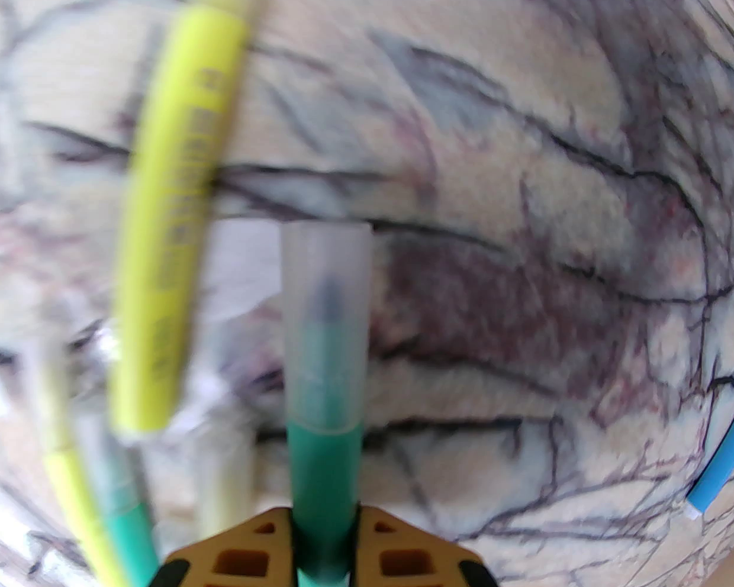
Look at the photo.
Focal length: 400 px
What's the camera's distance to pixel (637, 421)? Roughly is fine. Say it as you would aloud.
Ten centimetres.

What's the camera's distance to pixel (577, 60)? Roughly is fine. Say it as you would aloud.
Seven centimetres.

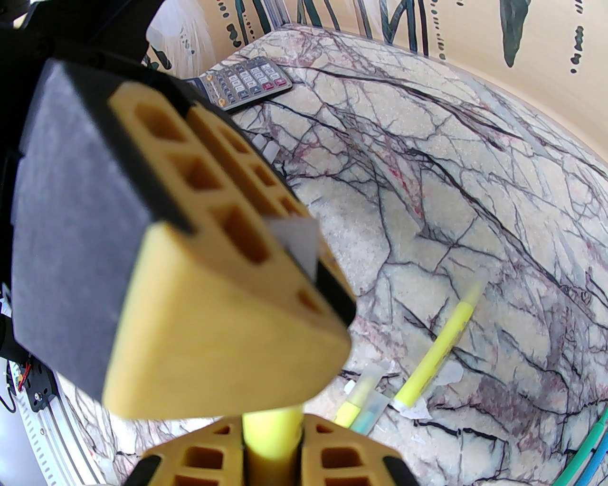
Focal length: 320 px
What's the camera's distance to pixel (441, 425)? Roughly is fine. Say it as you would aloud.
Nineteen centimetres.

What's the camera's distance to pixel (504, 252)? Roughly is fine. Say it as you would aloud.
Twenty-three centimetres.

